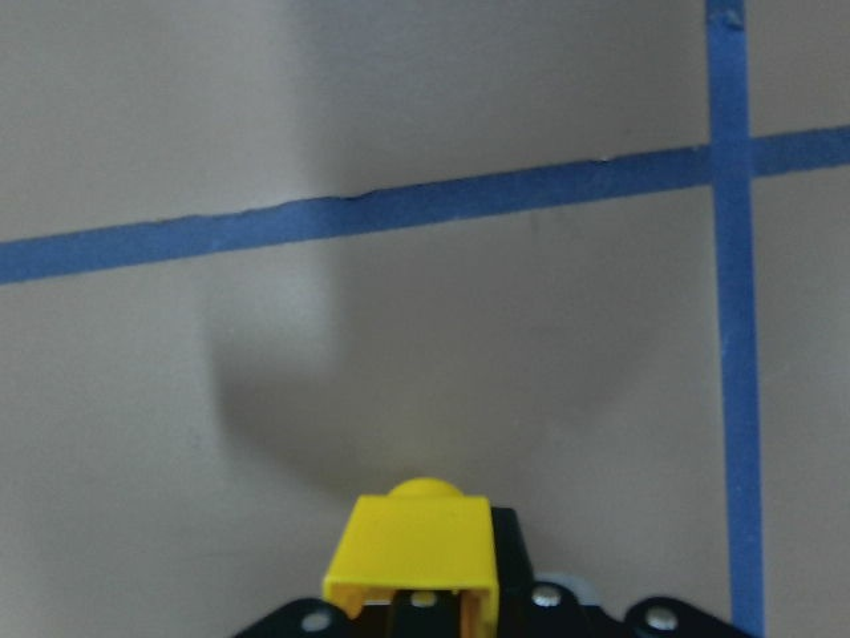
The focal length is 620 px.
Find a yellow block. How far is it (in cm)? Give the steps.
Position in the image: (420, 537)
Opposite edges: (342, 539), (495, 566)
Span in the image = √((495 - 342)² + (566 - 539)²) = 155 px
Real span ≈ 3.2 cm
Distance from the camera = focal length × real span / span in the image = 620 × 3.2 / 155 = 12.8 cm
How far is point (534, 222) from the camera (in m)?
0.158
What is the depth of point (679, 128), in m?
0.156
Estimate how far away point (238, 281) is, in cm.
15.7
